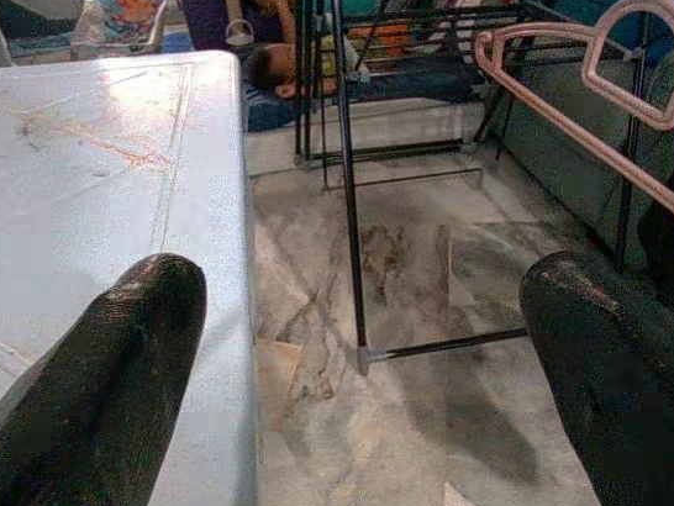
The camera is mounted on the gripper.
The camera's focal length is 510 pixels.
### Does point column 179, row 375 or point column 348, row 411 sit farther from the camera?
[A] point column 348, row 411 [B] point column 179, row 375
[A]

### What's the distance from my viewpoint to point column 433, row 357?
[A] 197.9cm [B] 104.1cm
[B]

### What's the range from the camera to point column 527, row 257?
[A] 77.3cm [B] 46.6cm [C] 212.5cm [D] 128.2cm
[D]

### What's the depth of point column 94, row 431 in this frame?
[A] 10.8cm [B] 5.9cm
[B]

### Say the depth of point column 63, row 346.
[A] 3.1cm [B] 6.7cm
[B]

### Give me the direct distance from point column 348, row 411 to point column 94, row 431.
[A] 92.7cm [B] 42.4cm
[A]

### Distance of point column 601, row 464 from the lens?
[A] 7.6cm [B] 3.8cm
[A]

